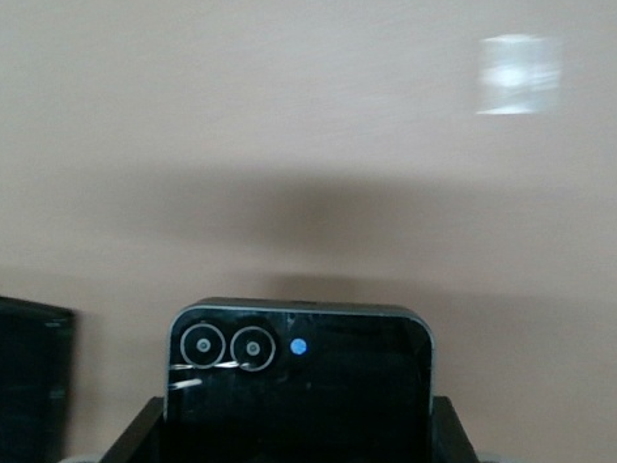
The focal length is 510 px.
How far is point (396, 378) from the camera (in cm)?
13.6
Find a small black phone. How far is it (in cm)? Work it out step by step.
Pixel: (298, 400)
Endpoints: (165, 414), (429, 422)
Size in the image = sqrt((429 - 165)**2 + (422 - 414)**2) = 264 px
Physical size ~ 7.2 cm
Depth = focal length * physical size / size in the image = 510 * 7.2 / 264 = 13.9 cm
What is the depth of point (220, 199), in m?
0.216
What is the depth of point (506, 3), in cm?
19.5
